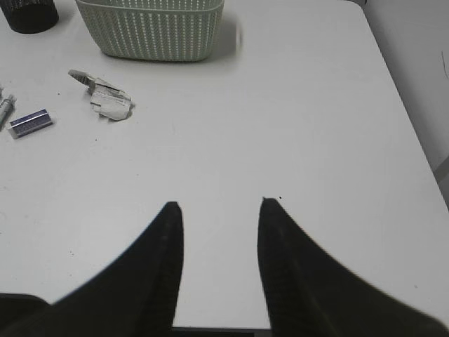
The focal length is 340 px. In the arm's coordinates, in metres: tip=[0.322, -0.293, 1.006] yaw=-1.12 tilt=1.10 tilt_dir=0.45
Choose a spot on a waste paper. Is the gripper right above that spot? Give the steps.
Waste paper: at (106, 98)
Spot straight below the gripper: below the image
Offset right in the image: about -0.146 m
Offset up in the image: about 0.290 m
Image right, in the arm's axes = (cos(yaw), sin(yaw)) = (cos(-1.12), sin(-1.12)) = (0.436, -0.900)
Image up, in the arm's axes = (-sin(yaw), cos(yaw)) = (0.900, 0.436)
Move = offset right * image right + offset up * image up = -0.146 * (0.436, -0.900) + 0.290 * (0.900, 0.436) = (0.197, 0.258) m
Goal = tip + move = (0.322, -0.293) + (0.197, 0.258) = (0.519, -0.035) m
Length of the move = sqrt(0.197^2 + 0.258^2) = 0.325 m
Lined up (within 0.02 m)? 0.325 >= 0.02, so no
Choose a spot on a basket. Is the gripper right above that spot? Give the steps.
Basket: at (151, 29)
Spot straight below the gripper: below the image
Offset right in the image: about -0.088 m
Offset up in the image: about 0.364 m
Image right, in the arm's axes = (cos(yaw), sin(yaw)) = (cos(-1.12), sin(-1.12)) = (0.436, -0.900)
Image up, in the arm's axes = (-sin(yaw), cos(yaw)) = (0.900, 0.436)
Move = offset right * image right + offset up * image up = -0.088 * (0.436, -0.900) + 0.364 * (0.900, 0.436) = (0.289, 0.238) m
Goal = tip + move = (0.322, -0.293) + (0.289, 0.238) = (0.611, -0.055) m
Length of the move = sqrt(0.289^2 + 0.238^2) = 0.374 m
Lined up (within 0.02 m)? 0.374 >= 0.02, so no
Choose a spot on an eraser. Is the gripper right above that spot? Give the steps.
Eraser: at (30, 123)
Spot straight below the gripper: below the image
Offset right in the image: about -0.224 m
Offset up in the image: about 0.239 m
Image right, in the arm's axes = (cos(yaw), sin(yaw)) = (cos(-1.12), sin(-1.12)) = (0.436, -0.900)
Image up, in the arm's axes = (-sin(yaw), cos(yaw)) = (0.900, 0.436)
Move = offset right * image right + offset up * image up = -0.224 * (0.436, -0.900) + 0.239 * (0.900, 0.436) = (0.117, 0.306) m
Goal = tip + move = (0.322, -0.293) + (0.117, 0.306) = (0.439, 0.013) m
Length of the move = sqrt(0.117^2 + 0.306^2) = 0.328 m
Lined up (within 0.02 m)? 0.328 >= 0.02, so no
